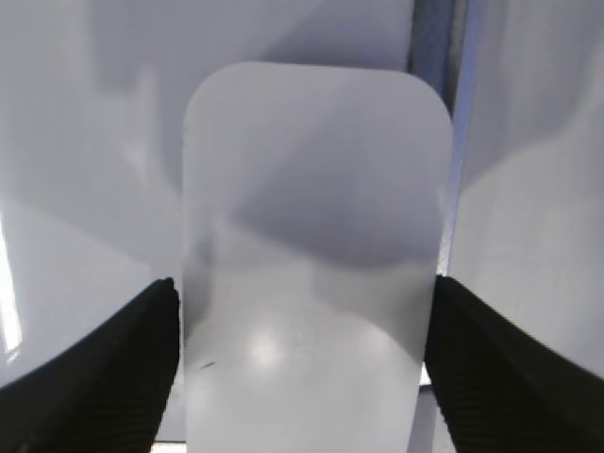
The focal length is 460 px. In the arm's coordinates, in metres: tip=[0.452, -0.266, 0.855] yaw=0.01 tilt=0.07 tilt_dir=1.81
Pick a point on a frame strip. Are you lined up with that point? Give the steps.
Frame strip: at (439, 58)
Going straight down, the gripper lands at: (299, 306)
Error right in the image ≈ 0.038 m
Error up in the image ≈ 0.061 m
Image right, in the arm's axes = (cos(yaw), sin(yaw)) = (cos(0.01), sin(0.01)) = (1.000, 0.010)
Image up, in the arm's axes = (-sin(yaw), cos(yaw)) = (-0.010, 1.000)
Move = error right × image right + error up × image up = 0.038 × (1.000, 0.010) + 0.061 × (-0.010, 1.000) = (0.037, 0.061) m
Target = tip + move = (0.452, -0.266) + (0.037, 0.061) = (0.489, -0.205) m
Length of the move = √(0.037² + 0.061²) = 0.071 m
Lined up (within 0.02 m)? 0.071 ≥ 0.02, so no
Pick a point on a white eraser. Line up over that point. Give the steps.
White eraser: at (311, 235)
Going straight down, the gripper lands at: (299, 306)
Error right in the image ≈ 0.002 m
Error up in the image ≈ 0.024 m
Image right, in the arm's axes = (cos(yaw), sin(yaw)) = (cos(0.01), sin(0.01)) = (1.000, 0.010)
Image up, in the arm's axes = (-sin(yaw), cos(yaw)) = (-0.010, 1.000)
Move = error right × image right + error up × image up = 0.002 × (1.000, 0.010) + 0.024 × (-0.010, 1.000) = (0.002, 0.024) m
Target = tip + move = (0.452, -0.266) + (0.002, 0.024) = (0.454, -0.242) m
Length of the move = √(0.002² + 0.024²) = 0.024 m
Already lined up (within 0.02 m)? 0.024 ≥ 0.02, so no
